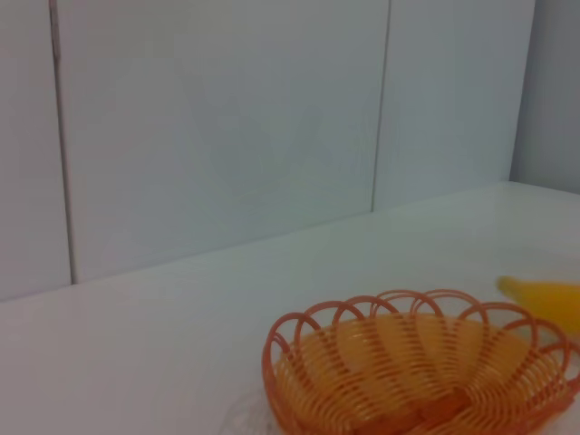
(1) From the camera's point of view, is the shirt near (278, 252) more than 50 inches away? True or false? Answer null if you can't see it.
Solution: null
